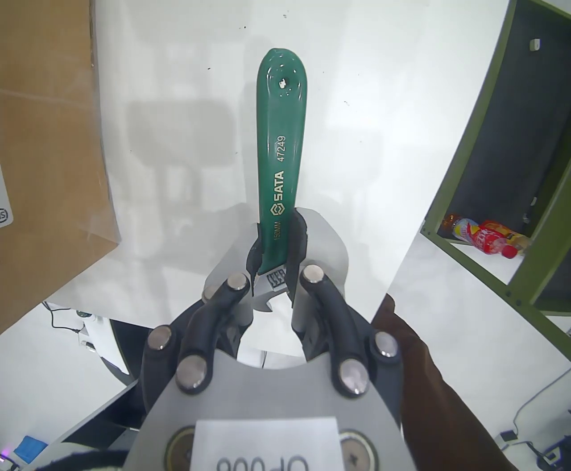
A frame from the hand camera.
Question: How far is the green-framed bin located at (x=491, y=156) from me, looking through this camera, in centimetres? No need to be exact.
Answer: Looks like 55 centimetres.

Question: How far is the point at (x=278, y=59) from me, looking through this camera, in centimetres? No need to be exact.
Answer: Looks like 8 centimetres.

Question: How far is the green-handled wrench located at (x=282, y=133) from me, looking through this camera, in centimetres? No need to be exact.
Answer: Looks like 10 centimetres.

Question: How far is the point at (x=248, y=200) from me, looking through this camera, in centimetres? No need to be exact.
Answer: Looks like 16 centimetres.

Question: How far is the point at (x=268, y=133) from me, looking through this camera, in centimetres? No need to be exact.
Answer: Looks like 10 centimetres.

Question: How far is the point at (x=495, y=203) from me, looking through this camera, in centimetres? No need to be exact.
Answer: Looks like 61 centimetres.

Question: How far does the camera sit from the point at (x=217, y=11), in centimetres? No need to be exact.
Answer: The point at (x=217, y=11) sits about 11 centimetres away.

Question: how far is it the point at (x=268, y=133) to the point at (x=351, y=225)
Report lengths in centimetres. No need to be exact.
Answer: Around 9 centimetres.

